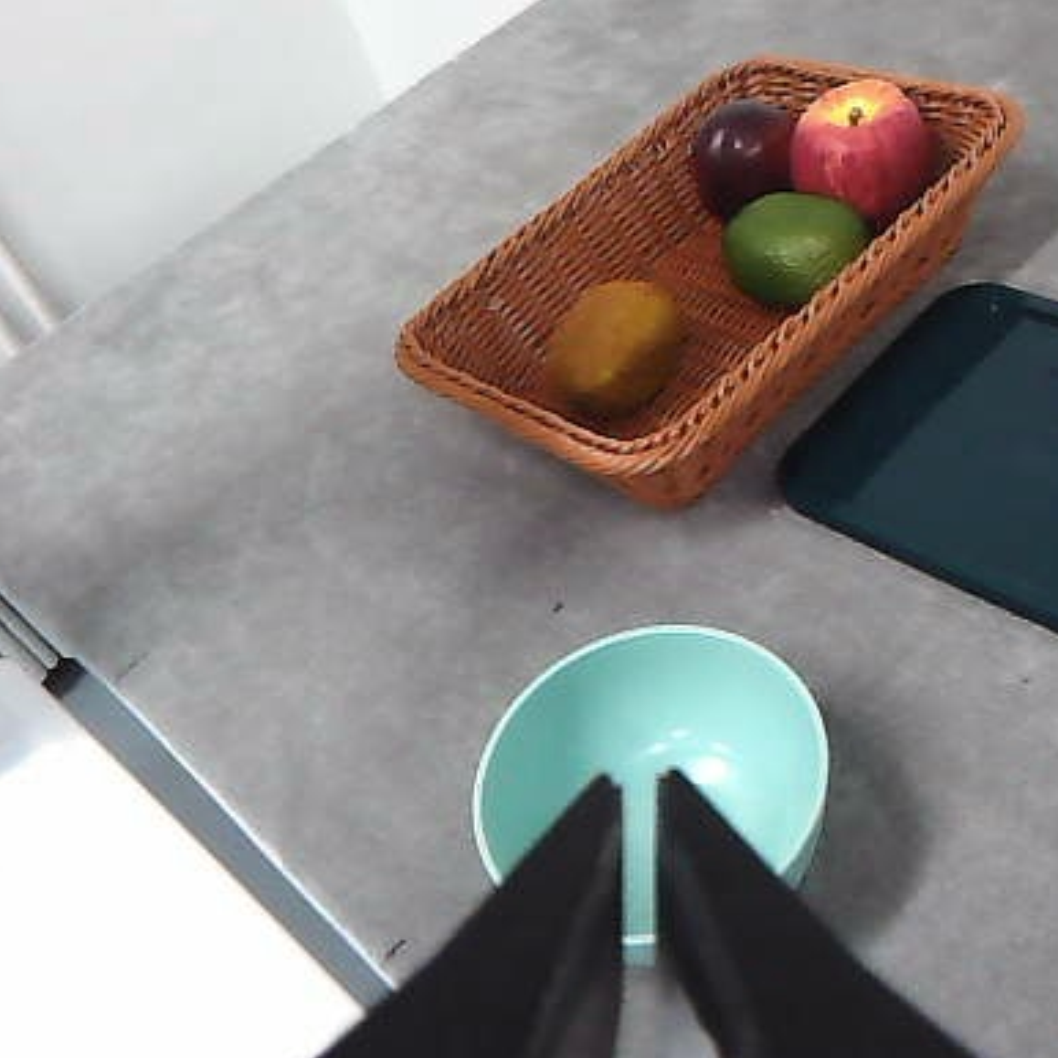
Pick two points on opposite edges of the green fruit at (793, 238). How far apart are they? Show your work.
Actual span ≈ 6.2 cm
Endpoints: (739, 287), (837, 200)
Apparent span = sqrt((837 - 739)^2 + (287 - 200)^2) = 131 px
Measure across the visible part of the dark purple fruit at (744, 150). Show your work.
Actual span ≈ 5.5 cm
Endpoints: (698, 173), (794, 127)
Apparent span = sqrt((794 - 698)^2 + (173 - 127)^2) = 106 px
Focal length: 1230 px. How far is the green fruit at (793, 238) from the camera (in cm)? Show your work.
Depth = focal length * actual span / apparent span = 1230 * 6.2 / 131 = 58.2 cm
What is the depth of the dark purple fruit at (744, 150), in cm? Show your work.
Depth = focal length * actual span / apparent span = 1230 * 5.5 / 106 = 63.8 cm
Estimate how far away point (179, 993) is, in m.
0.46
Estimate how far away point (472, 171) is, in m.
0.83
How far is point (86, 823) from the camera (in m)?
0.53
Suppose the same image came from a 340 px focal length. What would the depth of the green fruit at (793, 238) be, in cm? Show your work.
Depth = focal length * actual span / apparent span = 340 * 6.2 / 131 = 16.1 cm
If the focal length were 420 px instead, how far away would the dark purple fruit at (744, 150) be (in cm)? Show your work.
Depth = focal length * actual span / apparent span = 420 * 5.5 / 106 = 21.8 cm
